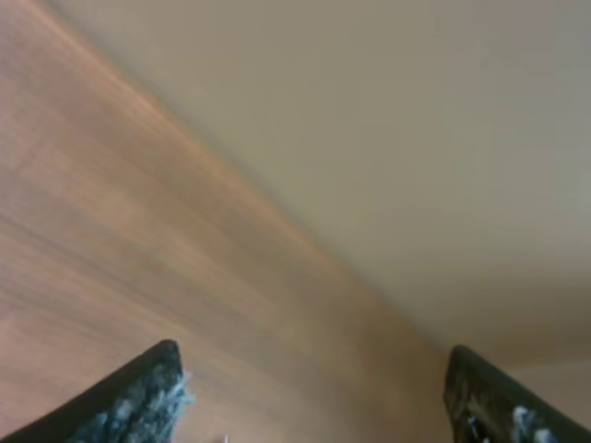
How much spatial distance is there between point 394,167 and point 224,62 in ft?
0.838

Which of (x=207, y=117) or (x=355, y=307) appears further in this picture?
(x=355, y=307)

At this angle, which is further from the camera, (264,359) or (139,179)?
(264,359)

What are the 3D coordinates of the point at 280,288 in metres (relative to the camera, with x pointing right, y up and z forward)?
(-0.021, -0.094, 0.565)

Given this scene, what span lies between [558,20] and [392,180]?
0.859ft

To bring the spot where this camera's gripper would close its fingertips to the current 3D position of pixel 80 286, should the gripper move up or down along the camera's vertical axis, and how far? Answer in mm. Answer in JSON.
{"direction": "down", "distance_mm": 24}

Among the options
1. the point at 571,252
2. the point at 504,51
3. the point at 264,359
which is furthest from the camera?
the point at 571,252

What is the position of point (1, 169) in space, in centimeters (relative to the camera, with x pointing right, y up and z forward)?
(-25.3, 4.5, 35.8)

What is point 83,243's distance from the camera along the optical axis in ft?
1.265

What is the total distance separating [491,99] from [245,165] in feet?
1.090

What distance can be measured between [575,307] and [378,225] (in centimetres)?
42.6

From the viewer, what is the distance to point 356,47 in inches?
16.80

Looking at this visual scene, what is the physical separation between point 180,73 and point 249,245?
0.764ft

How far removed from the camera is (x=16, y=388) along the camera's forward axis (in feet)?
1.016

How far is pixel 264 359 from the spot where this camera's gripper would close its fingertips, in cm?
42.6

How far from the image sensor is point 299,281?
60.5 centimetres

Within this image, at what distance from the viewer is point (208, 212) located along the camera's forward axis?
0.518 m

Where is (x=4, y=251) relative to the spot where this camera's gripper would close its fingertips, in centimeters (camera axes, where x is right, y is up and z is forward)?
(-24.1, 0.9, 24.2)

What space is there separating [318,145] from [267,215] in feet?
0.441

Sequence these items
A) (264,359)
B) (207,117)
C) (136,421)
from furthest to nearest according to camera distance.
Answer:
1. (207,117)
2. (264,359)
3. (136,421)

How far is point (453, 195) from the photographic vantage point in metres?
0.559

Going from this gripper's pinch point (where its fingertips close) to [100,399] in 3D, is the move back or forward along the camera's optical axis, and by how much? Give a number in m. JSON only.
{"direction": "back", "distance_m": 0.029}

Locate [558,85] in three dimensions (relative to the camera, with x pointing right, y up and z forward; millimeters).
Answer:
(290, 150, 420)

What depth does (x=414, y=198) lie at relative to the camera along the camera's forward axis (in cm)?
57.8

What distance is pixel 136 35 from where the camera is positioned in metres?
0.459

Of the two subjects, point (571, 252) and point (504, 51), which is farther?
point (571, 252)

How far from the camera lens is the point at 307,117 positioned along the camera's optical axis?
0.505 metres
